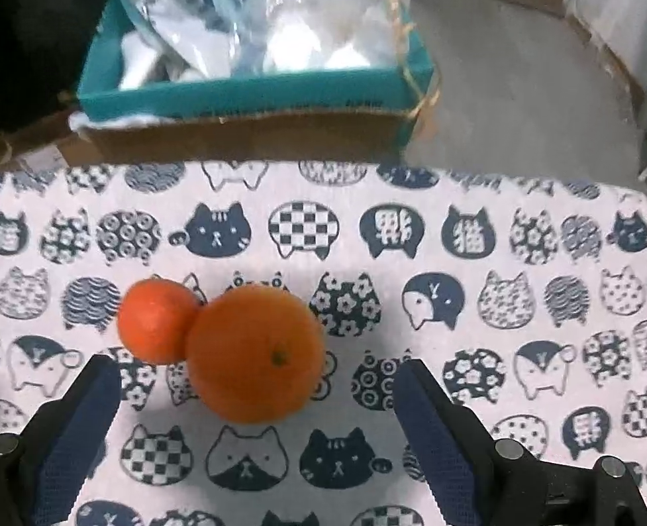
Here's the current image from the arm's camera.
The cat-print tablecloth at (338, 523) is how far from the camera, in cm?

18.5

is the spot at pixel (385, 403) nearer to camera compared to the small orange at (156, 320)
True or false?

false

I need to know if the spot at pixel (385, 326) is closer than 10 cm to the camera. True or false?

false

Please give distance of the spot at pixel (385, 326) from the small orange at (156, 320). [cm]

12.6

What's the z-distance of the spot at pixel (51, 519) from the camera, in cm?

5.7

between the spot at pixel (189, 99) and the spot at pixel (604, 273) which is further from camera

spot at pixel (189, 99)

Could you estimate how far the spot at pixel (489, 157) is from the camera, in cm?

82.9

